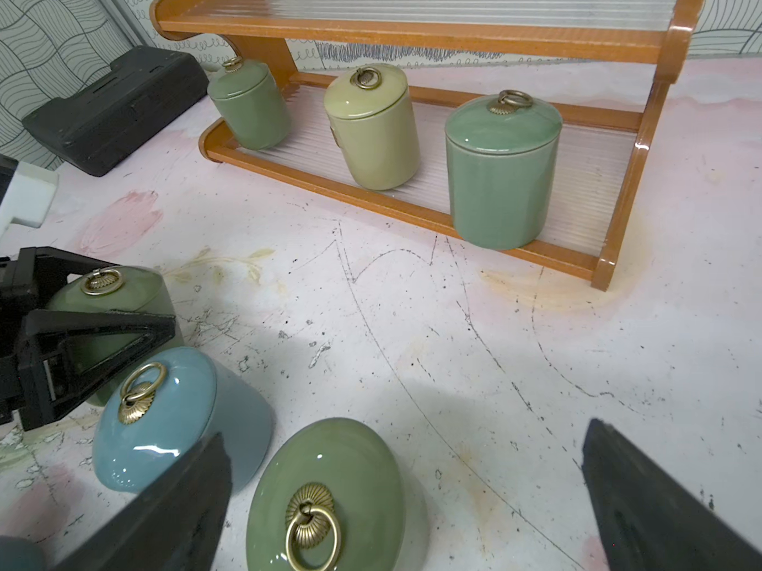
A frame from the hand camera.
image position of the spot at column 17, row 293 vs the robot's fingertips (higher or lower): Higher.
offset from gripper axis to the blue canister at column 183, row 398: Left: 126 mm, down: 82 mm.
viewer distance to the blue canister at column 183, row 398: 210 mm.
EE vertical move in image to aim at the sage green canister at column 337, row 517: Down.
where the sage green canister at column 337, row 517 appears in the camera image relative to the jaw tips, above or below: Below.
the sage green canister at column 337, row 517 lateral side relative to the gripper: Left.
